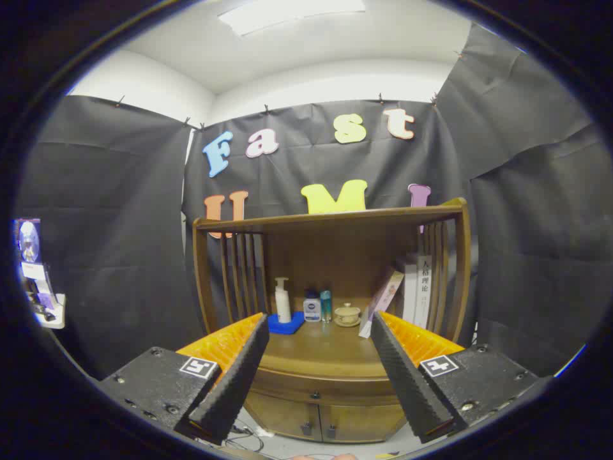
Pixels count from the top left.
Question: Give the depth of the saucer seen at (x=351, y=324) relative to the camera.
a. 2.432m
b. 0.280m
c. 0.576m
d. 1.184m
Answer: c

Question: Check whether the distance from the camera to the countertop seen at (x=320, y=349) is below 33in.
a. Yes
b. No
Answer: a

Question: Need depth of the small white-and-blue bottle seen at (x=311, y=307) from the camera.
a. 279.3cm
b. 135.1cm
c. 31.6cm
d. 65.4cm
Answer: d

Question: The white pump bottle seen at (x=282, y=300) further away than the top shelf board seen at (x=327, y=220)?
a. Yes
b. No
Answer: a

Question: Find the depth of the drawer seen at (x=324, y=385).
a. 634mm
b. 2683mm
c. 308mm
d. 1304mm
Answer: c

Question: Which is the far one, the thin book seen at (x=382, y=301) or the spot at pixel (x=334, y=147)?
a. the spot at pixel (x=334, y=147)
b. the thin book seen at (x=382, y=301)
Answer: a

